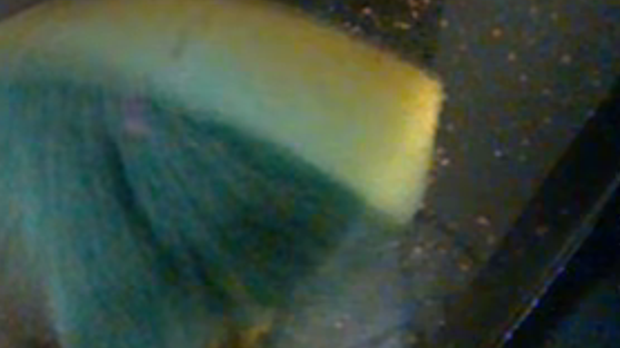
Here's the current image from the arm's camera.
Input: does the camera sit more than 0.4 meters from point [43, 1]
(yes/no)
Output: No.
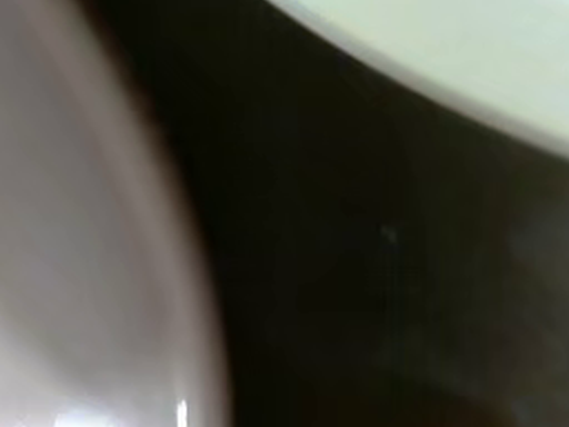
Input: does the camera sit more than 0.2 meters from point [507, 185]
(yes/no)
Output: No.
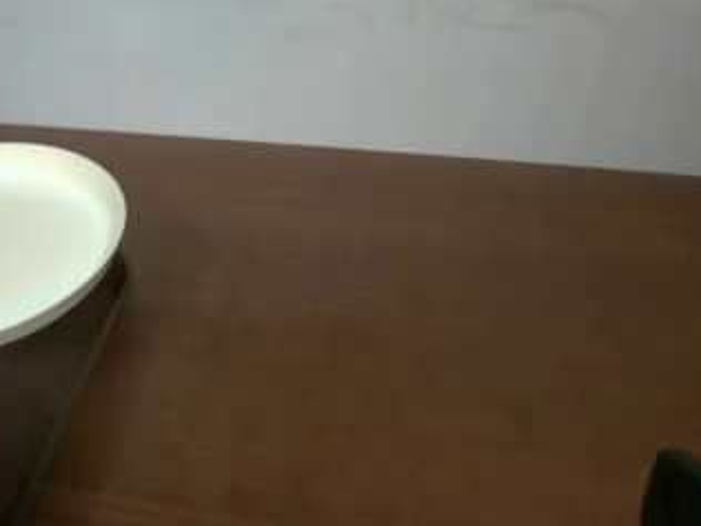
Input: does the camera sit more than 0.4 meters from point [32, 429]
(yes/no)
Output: No.
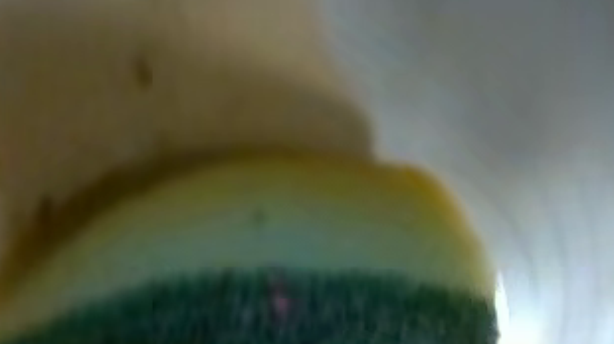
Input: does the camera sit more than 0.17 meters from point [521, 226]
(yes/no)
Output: No.
